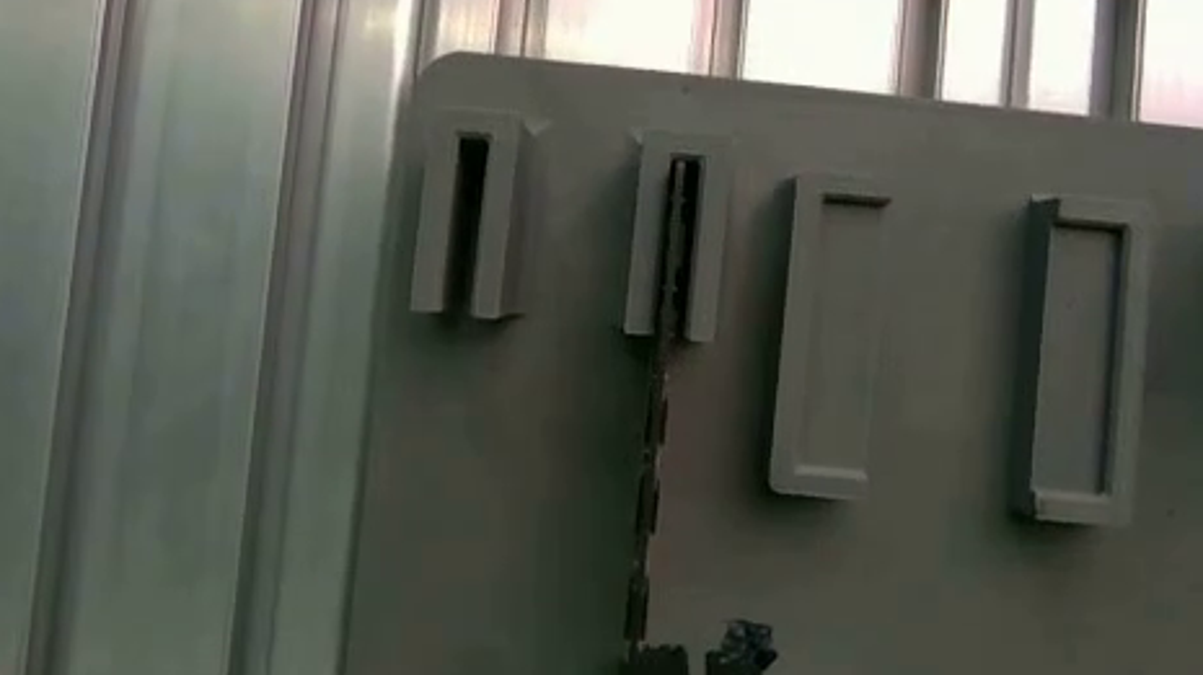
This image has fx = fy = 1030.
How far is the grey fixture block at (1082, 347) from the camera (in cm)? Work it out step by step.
Real size ≈ 5.8 cm
Endpoints: (1071, 524), (1092, 201)
Apparent size = √((1092 − 1071)² + (524 − 201)²) = 324 px
Distance from the camera = focal length × real size / apparent size = 1030 × 5.8 / 324 = 18.4 cm
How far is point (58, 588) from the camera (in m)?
0.198
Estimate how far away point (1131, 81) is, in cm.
20.4
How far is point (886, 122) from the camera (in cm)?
19.7
